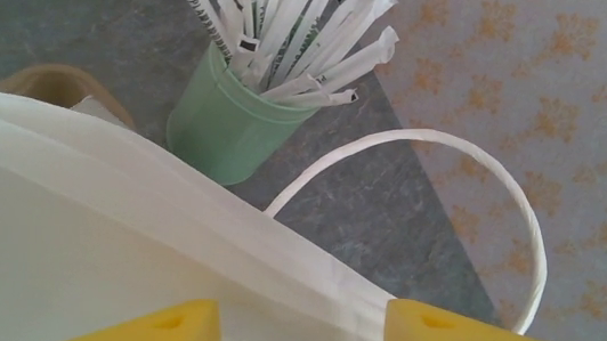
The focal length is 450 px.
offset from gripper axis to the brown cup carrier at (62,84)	187 mm left, 31 mm down.
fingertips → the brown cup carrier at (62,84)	326 mm.
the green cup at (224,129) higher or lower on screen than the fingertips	Higher.
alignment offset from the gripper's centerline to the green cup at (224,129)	64 mm left, 70 mm down.
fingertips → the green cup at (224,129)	287 mm.
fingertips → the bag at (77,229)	86 mm.
